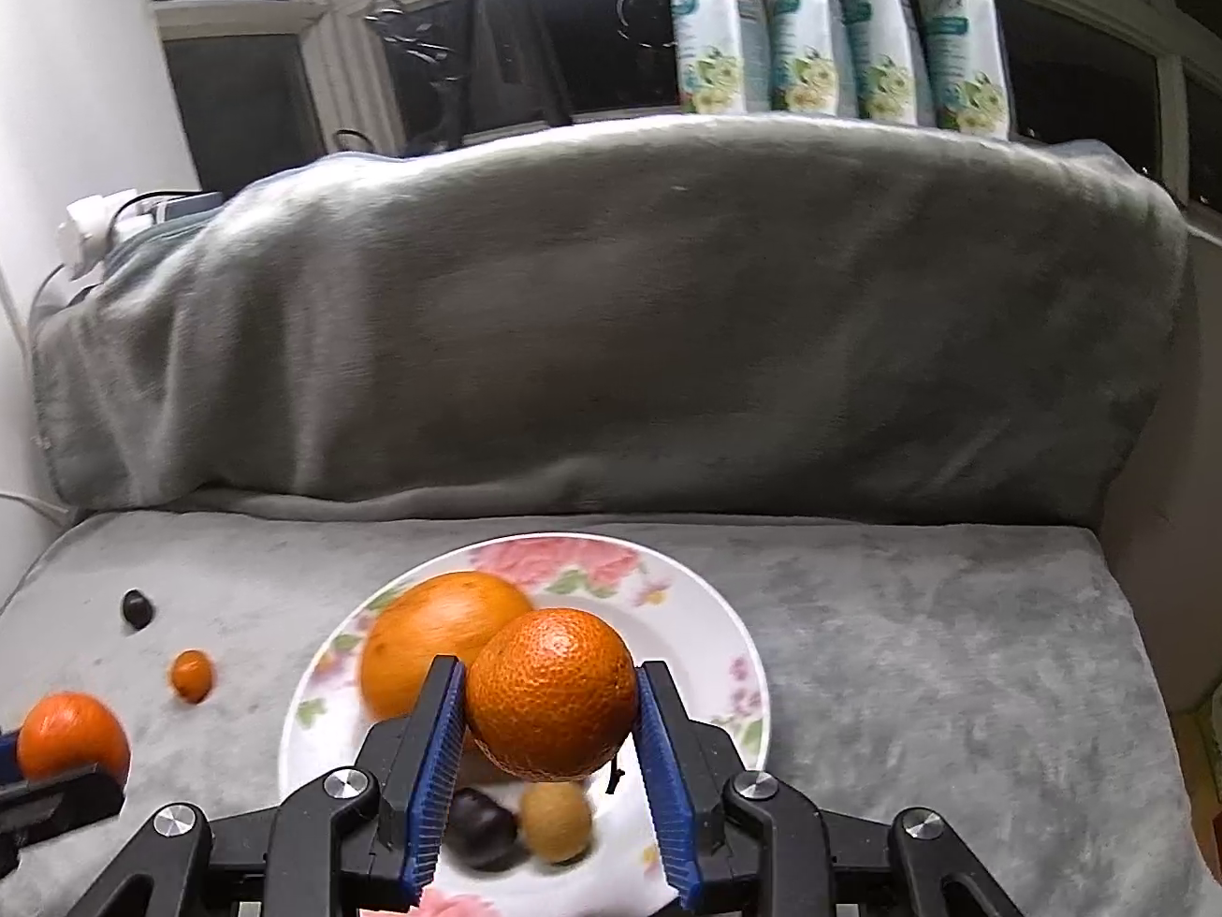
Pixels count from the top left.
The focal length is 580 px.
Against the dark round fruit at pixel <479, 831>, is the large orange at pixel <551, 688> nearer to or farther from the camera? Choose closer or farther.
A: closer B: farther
A
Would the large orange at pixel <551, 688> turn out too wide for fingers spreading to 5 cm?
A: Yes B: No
B
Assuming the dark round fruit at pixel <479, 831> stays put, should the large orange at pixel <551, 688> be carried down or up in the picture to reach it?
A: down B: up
A
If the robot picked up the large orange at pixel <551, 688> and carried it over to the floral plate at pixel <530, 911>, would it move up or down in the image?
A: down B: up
A
